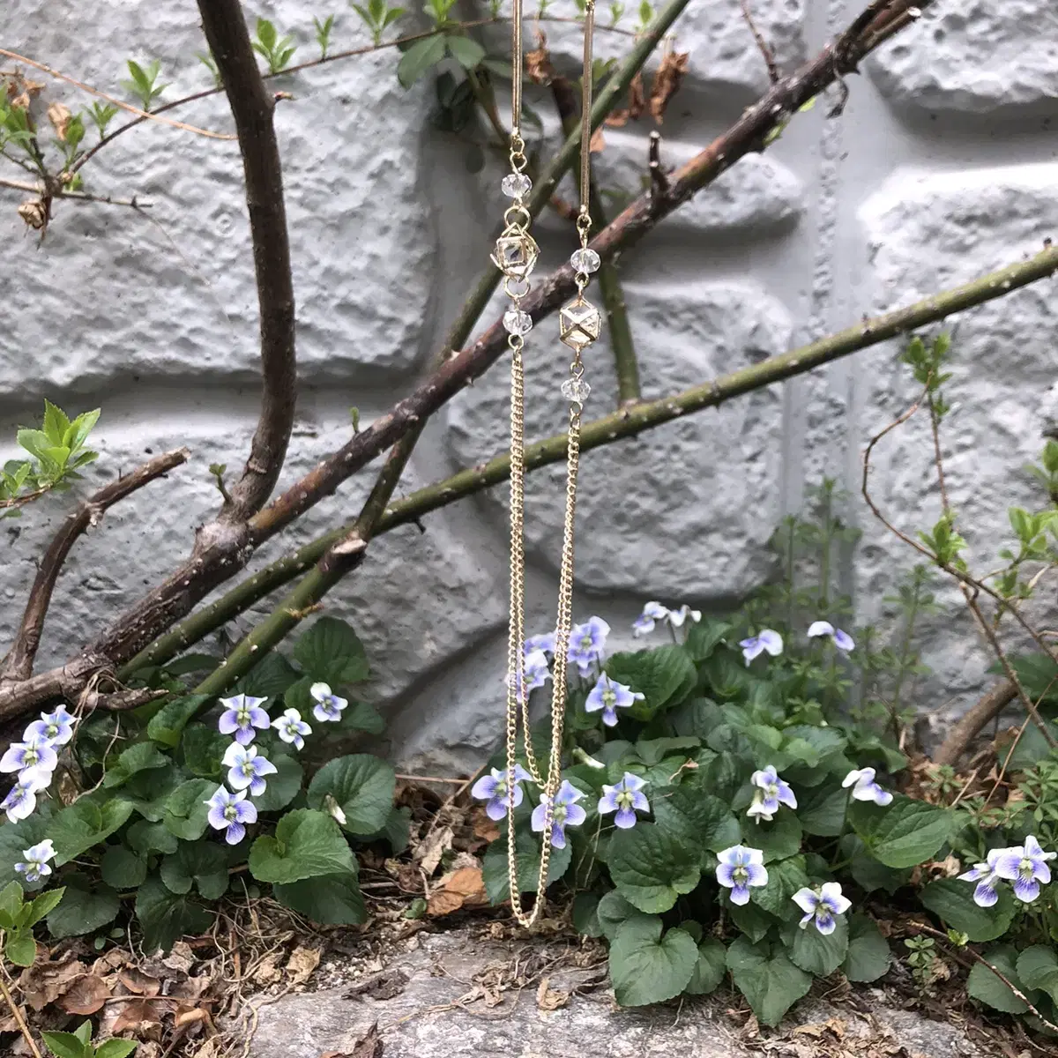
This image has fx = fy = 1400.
Q: To pick up the purple violet flower at (560,813), how wide is it across?
A: 1.9 centimetres.
Q: Tell me if the green leaf at (901,830) would slide into a 6 centimetres opening without touching the sides.
A: Yes.
Q: Give me the depth of the green leaf at (901,830).
A: 57.4 centimetres.
